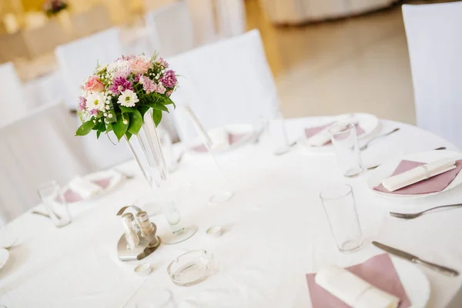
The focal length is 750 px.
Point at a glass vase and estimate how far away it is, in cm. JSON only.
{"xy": [158, 177], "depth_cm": 167.4}
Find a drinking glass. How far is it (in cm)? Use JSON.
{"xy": [343, 216], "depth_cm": 146.7}
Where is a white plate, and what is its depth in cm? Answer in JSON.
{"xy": [361, 120], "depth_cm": 200.0}
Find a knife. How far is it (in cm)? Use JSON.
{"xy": [416, 259], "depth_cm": 138.5}
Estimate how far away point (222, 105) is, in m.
2.698
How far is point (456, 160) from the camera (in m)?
1.612
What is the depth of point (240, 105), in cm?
267.4
